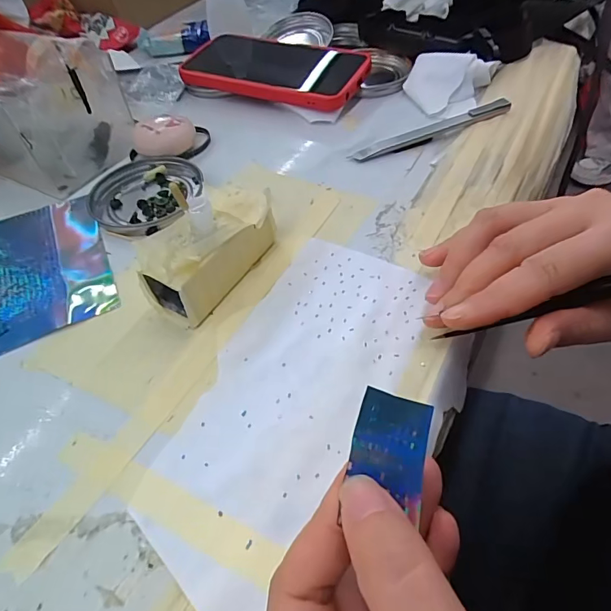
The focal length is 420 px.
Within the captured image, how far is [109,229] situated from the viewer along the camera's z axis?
0.930ft

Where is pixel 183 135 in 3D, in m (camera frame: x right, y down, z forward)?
(-0.095, -0.133, 0.333)

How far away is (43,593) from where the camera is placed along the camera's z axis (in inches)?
6.19

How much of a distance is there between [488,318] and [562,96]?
0.292 m

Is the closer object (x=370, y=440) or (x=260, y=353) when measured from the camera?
(x=370, y=440)

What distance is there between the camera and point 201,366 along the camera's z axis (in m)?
0.213

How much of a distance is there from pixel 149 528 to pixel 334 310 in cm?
13.0

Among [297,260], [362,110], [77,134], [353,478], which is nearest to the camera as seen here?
[353,478]

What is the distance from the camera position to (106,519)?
17.2cm

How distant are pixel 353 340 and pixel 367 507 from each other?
0.332 feet

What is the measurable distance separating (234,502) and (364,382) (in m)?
0.076

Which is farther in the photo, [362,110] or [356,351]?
[362,110]

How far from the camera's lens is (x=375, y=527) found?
0.114 metres

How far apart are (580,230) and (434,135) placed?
0.545 feet

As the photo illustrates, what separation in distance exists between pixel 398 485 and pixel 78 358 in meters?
0.174

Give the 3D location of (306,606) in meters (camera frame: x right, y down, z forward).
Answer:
(0.000, 0.086, 0.121)

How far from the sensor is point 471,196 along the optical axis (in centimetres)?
27.5

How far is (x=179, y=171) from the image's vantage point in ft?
1.068

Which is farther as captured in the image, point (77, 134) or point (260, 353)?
point (77, 134)

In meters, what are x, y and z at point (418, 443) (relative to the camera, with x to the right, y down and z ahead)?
(0.038, 0.047, 0.145)

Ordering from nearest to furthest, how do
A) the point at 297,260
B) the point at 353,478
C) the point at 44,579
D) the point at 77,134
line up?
the point at 353,478
the point at 44,579
the point at 297,260
the point at 77,134

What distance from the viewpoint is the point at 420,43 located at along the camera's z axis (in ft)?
1.338

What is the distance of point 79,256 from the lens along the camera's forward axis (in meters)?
0.273
